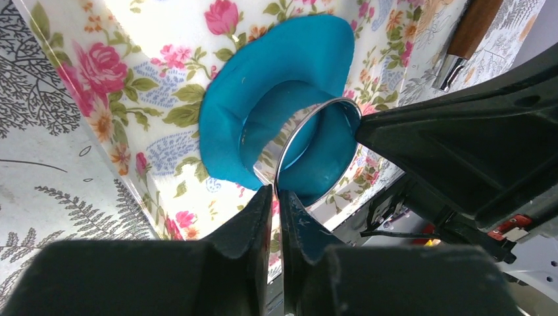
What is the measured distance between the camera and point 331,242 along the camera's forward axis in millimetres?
79

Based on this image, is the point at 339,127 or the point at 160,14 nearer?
the point at 160,14

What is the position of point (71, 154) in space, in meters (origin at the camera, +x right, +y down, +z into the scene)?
(-0.085, -0.003, 0.114)

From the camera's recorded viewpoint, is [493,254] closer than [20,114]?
No

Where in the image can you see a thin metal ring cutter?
(314, 113)

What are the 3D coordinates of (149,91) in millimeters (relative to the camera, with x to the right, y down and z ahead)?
(-55, -29, 119)

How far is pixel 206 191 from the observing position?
0.562 ft

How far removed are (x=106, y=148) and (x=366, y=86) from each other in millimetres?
189

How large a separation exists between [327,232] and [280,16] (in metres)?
0.108

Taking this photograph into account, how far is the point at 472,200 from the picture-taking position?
0.512ft

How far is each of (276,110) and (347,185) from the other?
6.95 inches

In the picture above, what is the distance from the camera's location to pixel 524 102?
0.413 ft

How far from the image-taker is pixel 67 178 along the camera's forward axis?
0.118 meters

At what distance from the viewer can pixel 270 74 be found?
15.0cm

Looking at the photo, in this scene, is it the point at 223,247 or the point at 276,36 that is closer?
the point at 223,247

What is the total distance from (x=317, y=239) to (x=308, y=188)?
11.1 cm

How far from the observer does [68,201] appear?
124 mm

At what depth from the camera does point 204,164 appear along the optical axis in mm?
157
